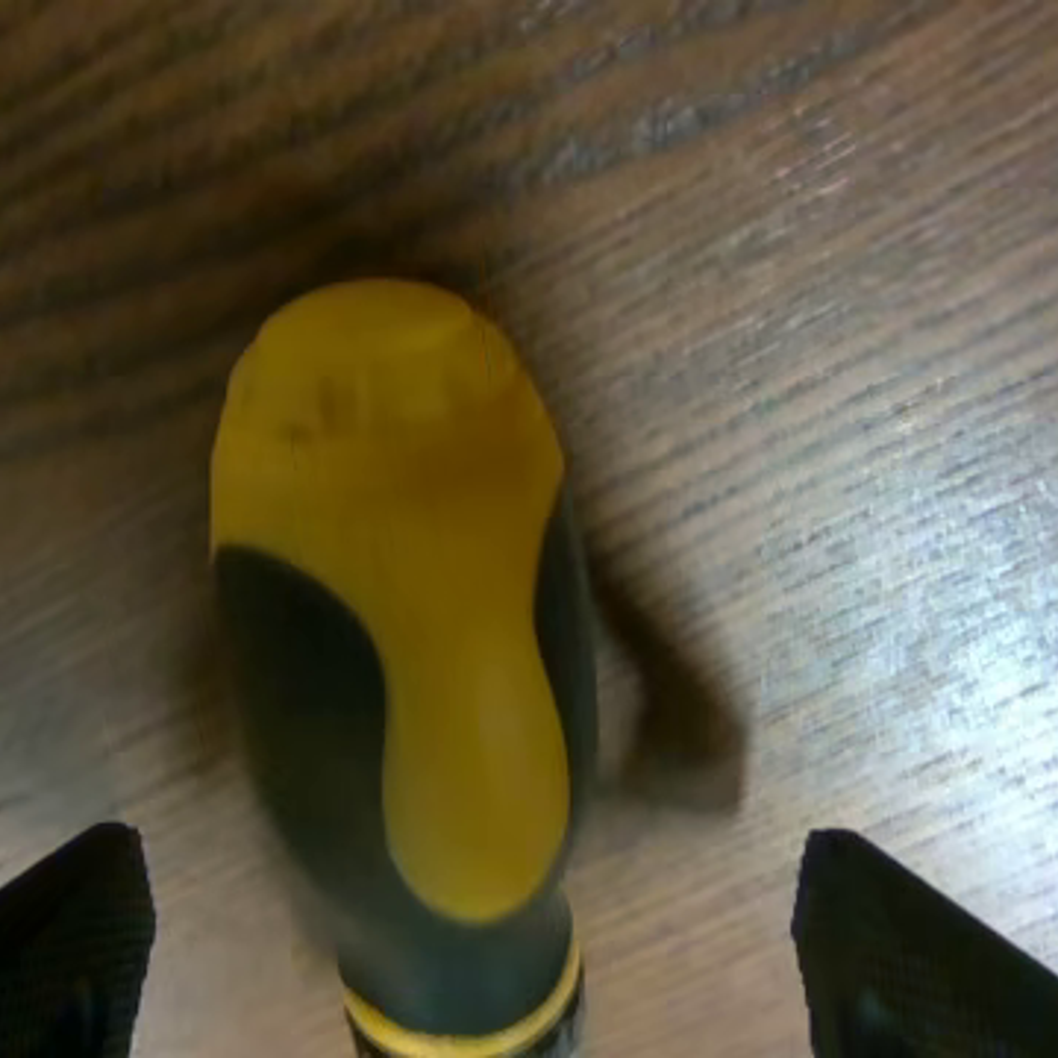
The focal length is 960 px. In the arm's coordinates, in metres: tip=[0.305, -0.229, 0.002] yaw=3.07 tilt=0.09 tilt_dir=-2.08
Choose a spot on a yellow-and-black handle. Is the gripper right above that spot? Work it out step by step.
Yellow-and-black handle: pixel (398, 559)
Going straight down, the gripper lands at: (468, 875)
Offset right in the picture ≈ -0.006 m
Offset up in the picture ≈ 0.041 m
Picture right, in the arm's axes = (cos(yaw), sin(yaw)) = (cos(3.07), sin(3.07)) = (-0.997, 0.072)
Picture up, in the arm's axes = (-sin(yaw), cos(yaw)) = (-0.072, -0.997)
Move = offset right × picture right + offset up × picture up = -0.006 × (-0.997, 0.072) + 0.041 × (-0.072, -0.997) = (0.003, -0.041) m
Target = tip + move = (0.305, -0.229) + (0.003, -0.041) = (0.308, -0.270) m
Distance to move = √(0.003² + (-0.041)²) = 0.041 m
Lined up (within 0.02 m)? 0.041 ≥ 0.02, so no
